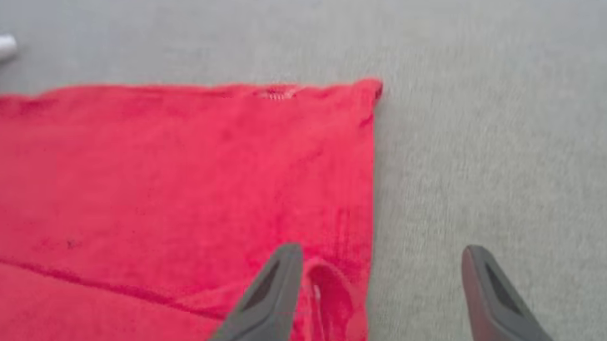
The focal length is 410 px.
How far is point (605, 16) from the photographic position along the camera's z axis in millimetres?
302

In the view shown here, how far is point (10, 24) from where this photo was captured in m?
0.375

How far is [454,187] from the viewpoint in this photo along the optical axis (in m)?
0.223

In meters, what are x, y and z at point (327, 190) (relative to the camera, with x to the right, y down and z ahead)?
(0.014, 0.011, 0.229)

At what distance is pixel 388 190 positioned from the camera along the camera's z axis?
0.749 ft

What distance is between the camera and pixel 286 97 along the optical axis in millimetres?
271

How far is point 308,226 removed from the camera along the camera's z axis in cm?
21.9

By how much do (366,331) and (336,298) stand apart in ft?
0.065

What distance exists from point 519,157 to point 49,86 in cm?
31.8

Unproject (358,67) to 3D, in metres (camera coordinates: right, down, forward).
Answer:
(0.039, -0.072, 0.288)

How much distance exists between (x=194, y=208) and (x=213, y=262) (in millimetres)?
35

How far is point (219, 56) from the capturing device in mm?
312

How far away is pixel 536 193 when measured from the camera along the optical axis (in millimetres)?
215

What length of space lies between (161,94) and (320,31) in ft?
0.399

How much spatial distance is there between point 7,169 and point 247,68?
0.157 meters

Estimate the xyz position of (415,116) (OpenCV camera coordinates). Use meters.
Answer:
(0.071, -0.035, 0.256)

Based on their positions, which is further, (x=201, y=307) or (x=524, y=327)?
(x=201, y=307)

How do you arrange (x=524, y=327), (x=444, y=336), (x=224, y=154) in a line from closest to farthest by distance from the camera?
(x=524, y=327) < (x=444, y=336) < (x=224, y=154)

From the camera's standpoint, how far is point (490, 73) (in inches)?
10.71

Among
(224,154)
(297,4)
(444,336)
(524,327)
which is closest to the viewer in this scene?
(524,327)

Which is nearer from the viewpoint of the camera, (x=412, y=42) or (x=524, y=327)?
(x=524, y=327)

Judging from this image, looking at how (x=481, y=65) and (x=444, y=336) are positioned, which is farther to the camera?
(x=481, y=65)

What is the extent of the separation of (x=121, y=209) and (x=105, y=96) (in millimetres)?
93
